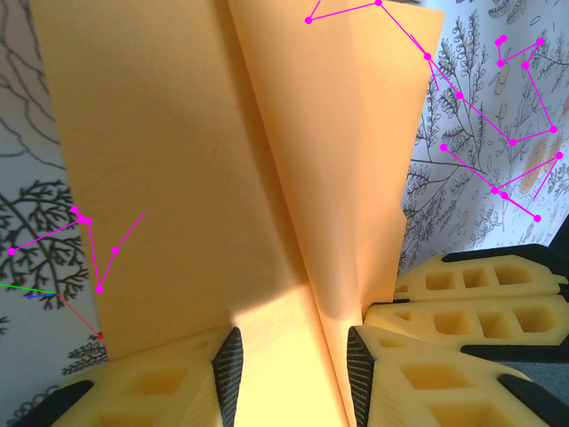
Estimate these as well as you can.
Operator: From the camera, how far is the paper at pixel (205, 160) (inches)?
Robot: 2.8 in
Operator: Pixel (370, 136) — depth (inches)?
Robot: 3.9 in
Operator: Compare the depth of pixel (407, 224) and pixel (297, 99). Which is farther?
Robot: pixel (407, 224)
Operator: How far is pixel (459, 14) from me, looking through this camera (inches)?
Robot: 4.5 in
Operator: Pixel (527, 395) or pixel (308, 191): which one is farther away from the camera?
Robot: pixel (308, 191)
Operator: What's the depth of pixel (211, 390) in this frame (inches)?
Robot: 2.8 in
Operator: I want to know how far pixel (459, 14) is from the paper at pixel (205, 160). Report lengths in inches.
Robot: 4.0 in
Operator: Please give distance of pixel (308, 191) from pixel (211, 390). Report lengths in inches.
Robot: 1.9 in
